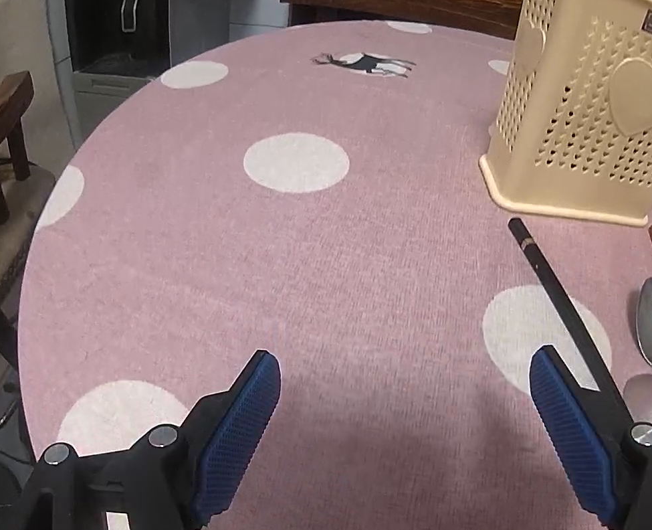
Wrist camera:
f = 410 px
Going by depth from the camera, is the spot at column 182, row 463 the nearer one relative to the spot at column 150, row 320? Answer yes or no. Yes
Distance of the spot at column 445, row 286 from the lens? 19.8 cm
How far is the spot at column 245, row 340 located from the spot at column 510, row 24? 79.4 cm
